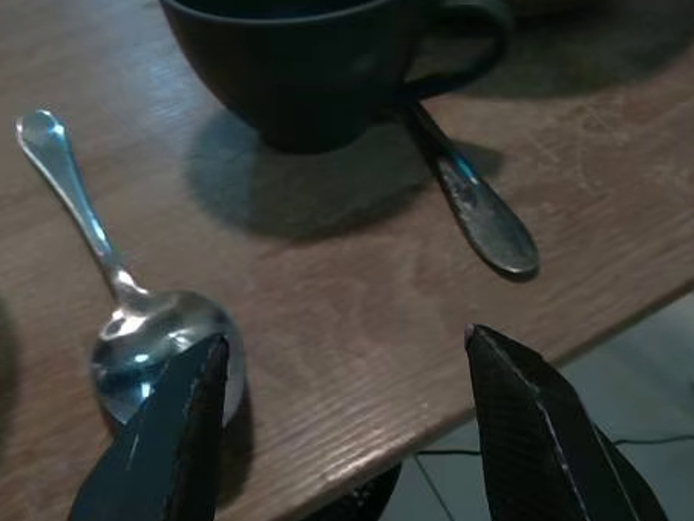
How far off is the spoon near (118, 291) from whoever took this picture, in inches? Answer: I'd say 8.0 inches.
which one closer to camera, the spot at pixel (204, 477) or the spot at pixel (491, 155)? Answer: Going with the spot at pixel (204, 477).
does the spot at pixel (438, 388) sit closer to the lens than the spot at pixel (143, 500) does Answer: no
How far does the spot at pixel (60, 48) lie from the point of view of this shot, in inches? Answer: About 12.7 inches.
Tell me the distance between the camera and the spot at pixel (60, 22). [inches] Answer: Close to 13.5 inches.
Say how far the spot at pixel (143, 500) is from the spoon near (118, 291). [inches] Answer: ~5.8 inches
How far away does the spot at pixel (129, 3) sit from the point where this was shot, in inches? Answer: Around 14.0 inches.
